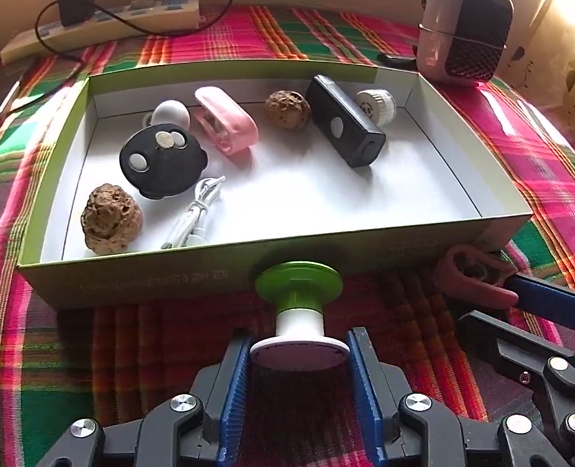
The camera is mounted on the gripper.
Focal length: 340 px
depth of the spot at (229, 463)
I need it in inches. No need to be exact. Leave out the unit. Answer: 3
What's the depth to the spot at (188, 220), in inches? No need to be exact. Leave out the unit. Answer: 5
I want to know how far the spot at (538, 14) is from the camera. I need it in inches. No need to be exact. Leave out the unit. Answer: 18
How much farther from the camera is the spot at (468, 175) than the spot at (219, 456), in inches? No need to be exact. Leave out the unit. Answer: 5
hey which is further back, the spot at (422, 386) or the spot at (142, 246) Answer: spot at (142, 246)
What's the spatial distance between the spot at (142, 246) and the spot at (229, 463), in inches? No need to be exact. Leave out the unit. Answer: 4
